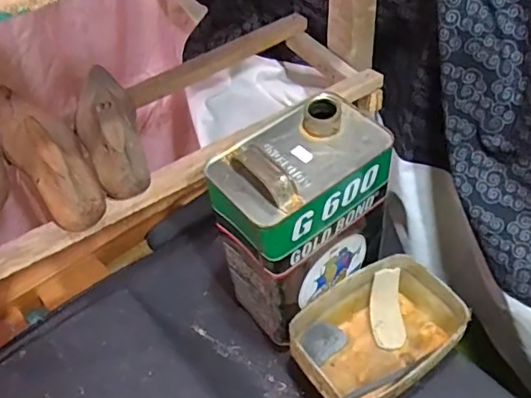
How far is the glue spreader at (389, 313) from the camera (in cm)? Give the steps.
Edge pixels: (383, 269), (390, 350)
Physical span ≈ 9.5 cm
Span in the image = √((390 - 383)² + (350 - 269)²) = 81 px
Focal length ≈ 560 px
Distance = focal length × physical span / span in the image = 560 × 9.5 / 81 = 65.7 cm
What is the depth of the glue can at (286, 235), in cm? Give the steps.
Edge pixels: (391, 132), (235, 294)
Physical span ≈ 24.7 cm
Span in the image = √((391 - 235)² + (294 - 132)²) = 225 px
Distance = focal length × physical span / span in the image = 560 × 24.7 / 225 = 61.5 cm
